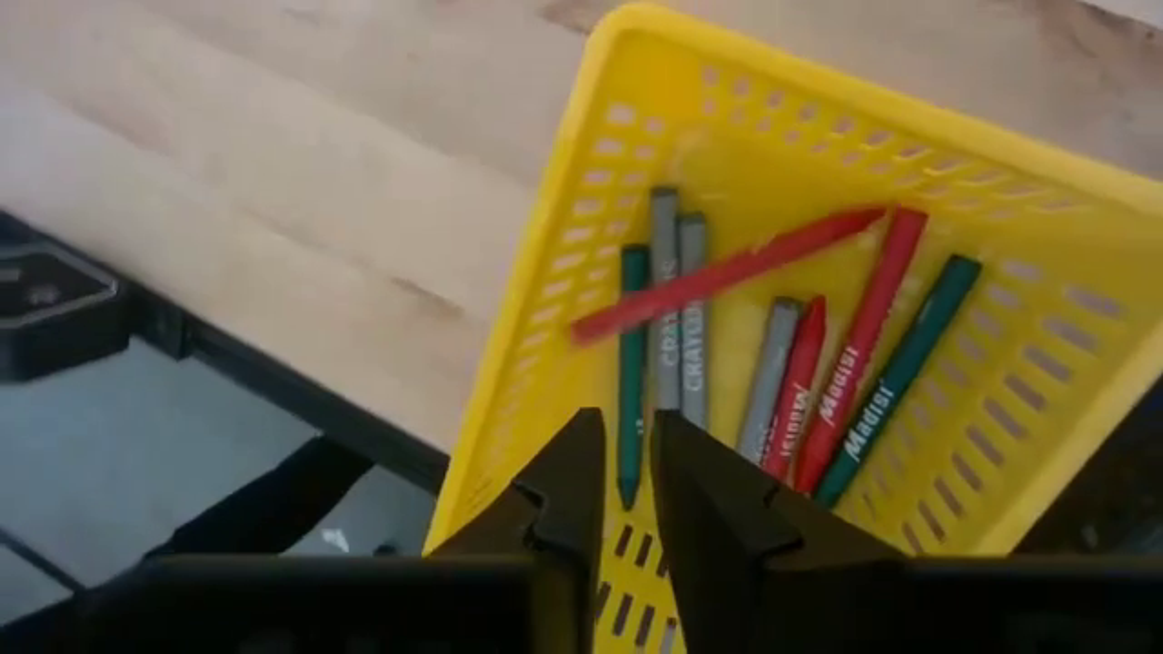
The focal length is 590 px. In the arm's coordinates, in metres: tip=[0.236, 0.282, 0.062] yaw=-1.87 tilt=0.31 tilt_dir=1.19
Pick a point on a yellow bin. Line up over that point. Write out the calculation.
Yellow bin: pixel (1073, 346)
Spot straight below the gripper: (684, 324)
Error right in the image ≈ 0.078 m
Error up in the image ≈ 0.014 m, ignoring height (the point only appears below the landing spot because of the viewpoint)
Image right, in the arm's axes = (cos(yaw), sin(yaw)) = (cos(-1.87), sin(-1.87)) = (-0.295, -0.956)
Image up, in the arm's axes = (-sin(yaw), cos(yaw)) = (0.956, -0.295)
Move = error right × image right + error up × image up = 0.078 × (-0.295, -0.956) + 0.014 × (0.956, -0.295) = (-0.010, -0.079) m
Target = tip + move = (0.236, 0.282) + (-0.010, -0.079) = (0.226, 0.203) m
Distance to move = √((-0.010)² + (-0.079)²) = 0.080 m
Lined up before the move (within 0.02 m)? 0.080 ≥ 0.02, so no
